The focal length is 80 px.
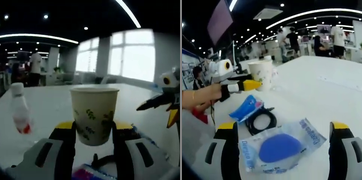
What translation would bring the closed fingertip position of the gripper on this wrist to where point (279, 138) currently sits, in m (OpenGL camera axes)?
(-0.012, -0.075, -0.056)

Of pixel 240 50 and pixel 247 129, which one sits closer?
pixel 247 129

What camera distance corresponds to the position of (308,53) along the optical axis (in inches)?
120.38

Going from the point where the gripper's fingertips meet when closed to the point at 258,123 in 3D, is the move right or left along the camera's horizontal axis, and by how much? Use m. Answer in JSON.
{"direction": "left", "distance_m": 0.078}

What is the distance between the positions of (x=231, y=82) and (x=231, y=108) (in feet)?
0.789

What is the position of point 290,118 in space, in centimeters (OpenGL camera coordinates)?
(5.7, -9.3, -24.1)

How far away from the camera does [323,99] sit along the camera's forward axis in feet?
0.837

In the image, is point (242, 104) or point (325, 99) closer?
point (325, 99)

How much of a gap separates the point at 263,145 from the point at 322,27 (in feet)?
11.240

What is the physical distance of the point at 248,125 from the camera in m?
0.256

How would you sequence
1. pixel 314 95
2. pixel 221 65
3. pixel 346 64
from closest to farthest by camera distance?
pixel 221 65
pixel 314 95
pixel 346 64

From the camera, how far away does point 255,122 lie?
0.265 metres

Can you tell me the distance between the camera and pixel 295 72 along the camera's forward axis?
547 mm

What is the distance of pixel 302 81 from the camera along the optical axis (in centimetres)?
41.7

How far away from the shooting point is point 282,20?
3.205 metres

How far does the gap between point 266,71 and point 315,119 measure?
7.95 inches

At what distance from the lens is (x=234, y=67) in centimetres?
61.1

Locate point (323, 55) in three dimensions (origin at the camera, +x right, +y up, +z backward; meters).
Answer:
(1.441, 0.998, -1.749)

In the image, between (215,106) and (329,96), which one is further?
(215,106)

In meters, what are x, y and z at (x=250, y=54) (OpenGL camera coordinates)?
(-1.409, 2.193, -4.534)

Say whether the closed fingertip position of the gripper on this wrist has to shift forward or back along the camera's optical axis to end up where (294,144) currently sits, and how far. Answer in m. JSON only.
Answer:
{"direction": "forward", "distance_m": 0.029}

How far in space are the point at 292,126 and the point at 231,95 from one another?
1.593ft

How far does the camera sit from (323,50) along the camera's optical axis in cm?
171.0

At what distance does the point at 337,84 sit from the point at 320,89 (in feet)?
0.346

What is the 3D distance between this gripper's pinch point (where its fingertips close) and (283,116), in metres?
0.138

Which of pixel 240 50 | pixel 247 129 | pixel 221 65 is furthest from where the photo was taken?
pixel 240 50

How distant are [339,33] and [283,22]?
3563mm
